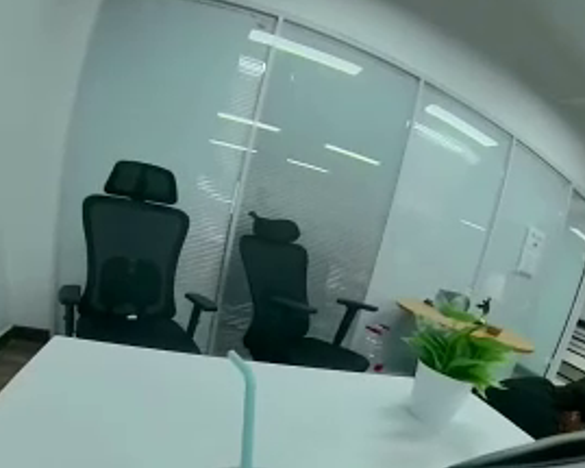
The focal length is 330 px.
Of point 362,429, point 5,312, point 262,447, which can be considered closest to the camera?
point 262,447

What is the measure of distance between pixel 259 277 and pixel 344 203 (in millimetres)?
917

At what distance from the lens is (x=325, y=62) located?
2165 millimetres

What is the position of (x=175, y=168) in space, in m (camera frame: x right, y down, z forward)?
(-0.705, -0.417, 1.980)

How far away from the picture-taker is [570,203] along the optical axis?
2982 millimetres

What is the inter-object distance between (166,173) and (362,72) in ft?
4.882

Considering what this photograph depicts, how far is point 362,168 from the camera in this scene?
2.290 meters

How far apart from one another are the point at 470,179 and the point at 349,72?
126.2 cm

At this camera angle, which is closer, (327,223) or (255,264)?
(255,264)

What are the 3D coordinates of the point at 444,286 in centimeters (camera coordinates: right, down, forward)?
(126.4, 38.9, 258.7)

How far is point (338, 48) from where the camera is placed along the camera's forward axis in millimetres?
2183

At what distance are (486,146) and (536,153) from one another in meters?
0.669

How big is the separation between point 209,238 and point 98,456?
1.861m

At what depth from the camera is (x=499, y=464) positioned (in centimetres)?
11.0

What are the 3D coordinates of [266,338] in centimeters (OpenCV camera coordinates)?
(-12.5, 50.0, 152.1)

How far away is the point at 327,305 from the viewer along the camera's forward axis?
2297 mm

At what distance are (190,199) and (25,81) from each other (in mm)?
1193

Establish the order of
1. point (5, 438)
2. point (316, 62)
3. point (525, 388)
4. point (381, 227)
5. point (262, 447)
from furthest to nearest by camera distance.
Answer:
1. point (381, 227)
2. point (316, 62)
3. point (525, 388)
4. point (262, 447)
5. point (5, 438)

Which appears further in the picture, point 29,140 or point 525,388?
point 29,140

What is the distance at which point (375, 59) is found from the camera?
2255mm

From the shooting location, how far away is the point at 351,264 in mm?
2328

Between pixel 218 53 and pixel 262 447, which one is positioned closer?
pixel 262 447

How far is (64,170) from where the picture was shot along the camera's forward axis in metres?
1.783
